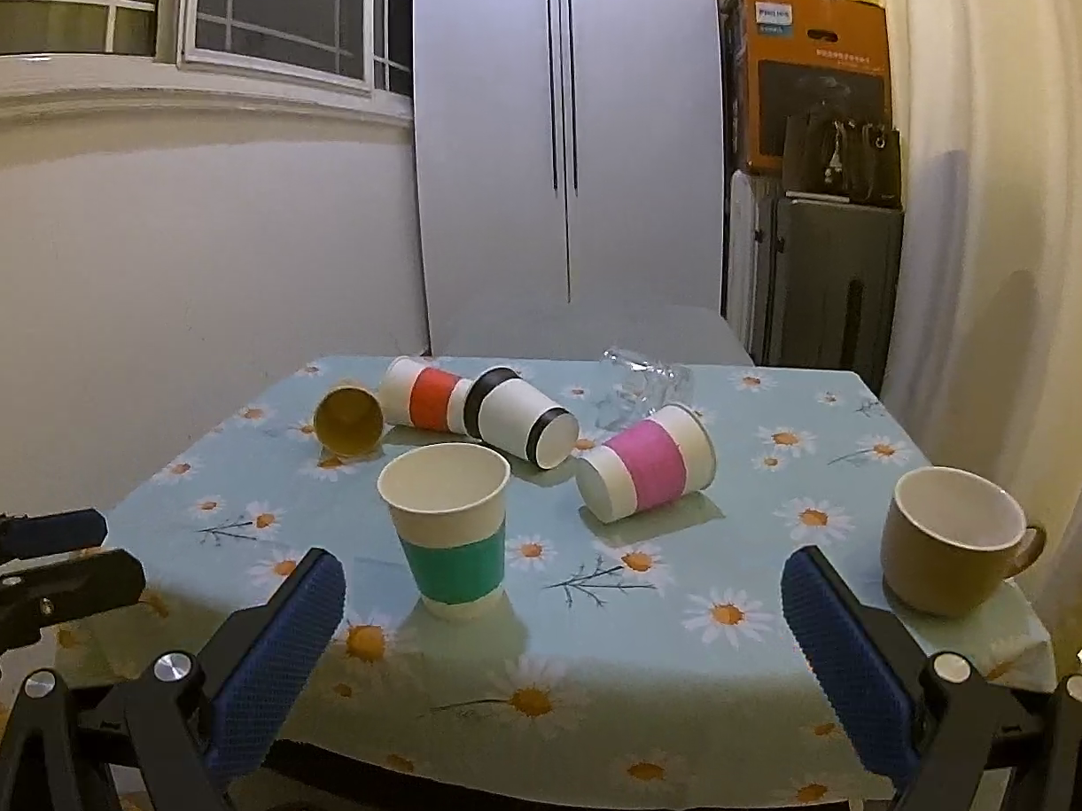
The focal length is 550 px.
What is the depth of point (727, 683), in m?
0.262
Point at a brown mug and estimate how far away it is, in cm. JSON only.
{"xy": [971, 522], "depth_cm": 28.9}
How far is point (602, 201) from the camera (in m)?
1.647
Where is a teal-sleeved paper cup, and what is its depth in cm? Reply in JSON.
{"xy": [464, 558], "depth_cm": 29.1}
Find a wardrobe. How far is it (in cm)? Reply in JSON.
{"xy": [567, 86], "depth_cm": 150.9}
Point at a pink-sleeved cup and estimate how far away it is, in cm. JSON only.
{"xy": [661, 458], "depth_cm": 39.2}
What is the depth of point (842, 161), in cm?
106.7
